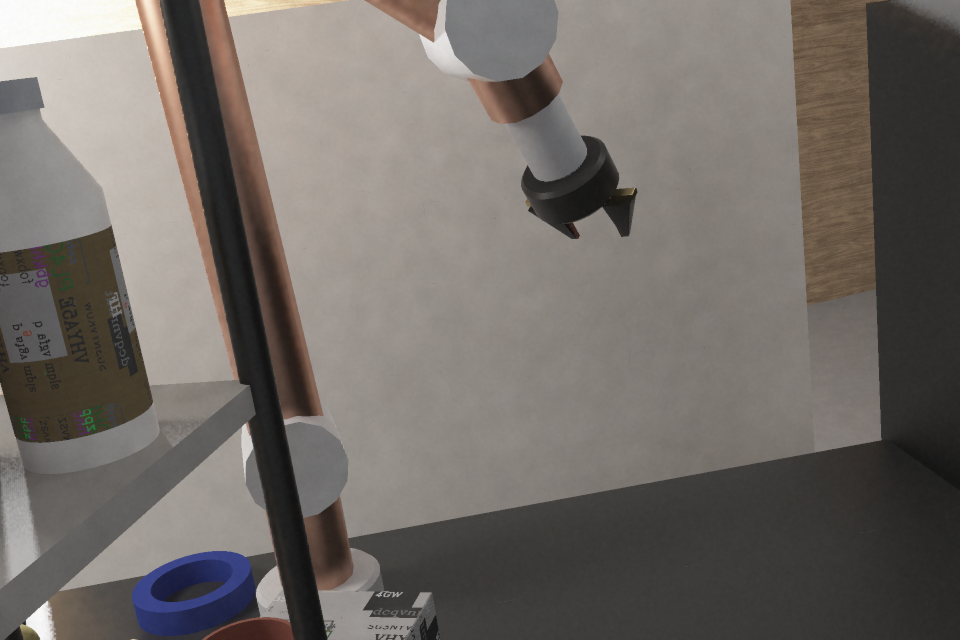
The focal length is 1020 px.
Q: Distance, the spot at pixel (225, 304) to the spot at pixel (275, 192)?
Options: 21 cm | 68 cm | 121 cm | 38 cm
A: 68 cm
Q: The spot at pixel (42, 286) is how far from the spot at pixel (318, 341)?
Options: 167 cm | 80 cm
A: 80 cm
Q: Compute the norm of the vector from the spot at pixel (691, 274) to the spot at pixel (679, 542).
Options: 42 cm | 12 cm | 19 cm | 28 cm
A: 42 cm
